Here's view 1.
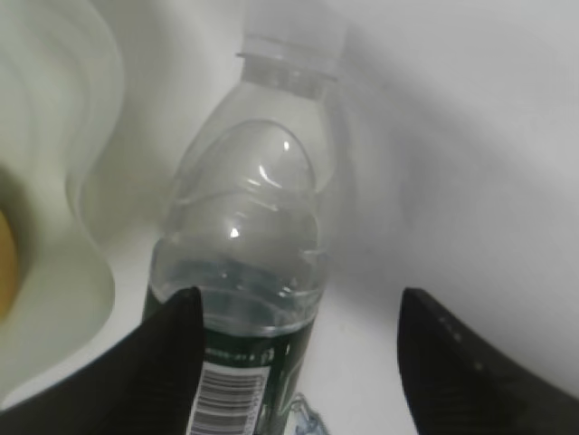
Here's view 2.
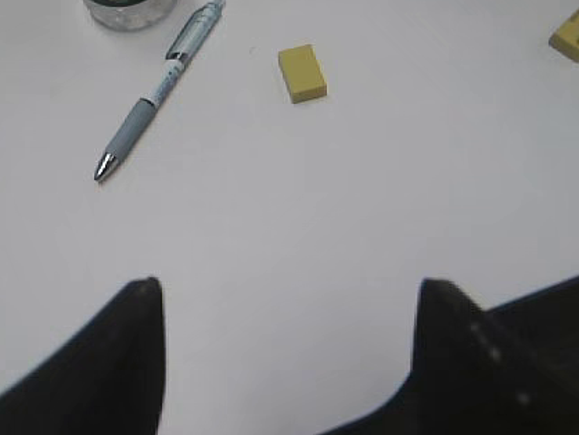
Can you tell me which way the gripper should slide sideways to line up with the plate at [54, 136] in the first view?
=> left
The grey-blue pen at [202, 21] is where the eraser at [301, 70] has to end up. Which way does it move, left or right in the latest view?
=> left
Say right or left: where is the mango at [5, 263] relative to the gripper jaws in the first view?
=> left
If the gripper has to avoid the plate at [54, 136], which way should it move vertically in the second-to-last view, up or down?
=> down
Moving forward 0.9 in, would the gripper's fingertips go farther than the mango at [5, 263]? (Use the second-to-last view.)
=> No.
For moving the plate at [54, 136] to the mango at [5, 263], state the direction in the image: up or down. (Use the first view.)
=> down
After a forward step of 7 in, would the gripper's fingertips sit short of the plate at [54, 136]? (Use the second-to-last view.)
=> No.
